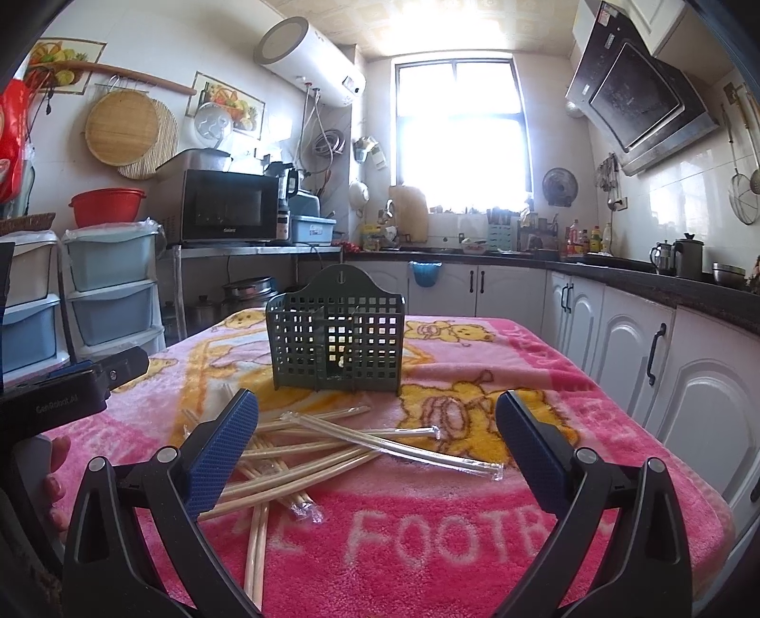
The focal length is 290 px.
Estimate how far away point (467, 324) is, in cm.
73.2
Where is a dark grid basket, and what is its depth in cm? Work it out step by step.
Location: (336, 333)
Opposite edges: (267, 324), (403, 330)
Size in pixels = √((403 - 267)² + (330 - 324)²) = 136 px
Real size ≈ 17.5 cm
Distance = focal length × real size / size in pixels = 290 × 17.5 / 136 = 37.3 cm
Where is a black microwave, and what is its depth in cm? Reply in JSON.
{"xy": [196, 205], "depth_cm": 81.7}
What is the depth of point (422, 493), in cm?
19.6
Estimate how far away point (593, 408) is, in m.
0.288
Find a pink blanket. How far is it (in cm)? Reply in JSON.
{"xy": [410, 539], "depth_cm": 15.1}
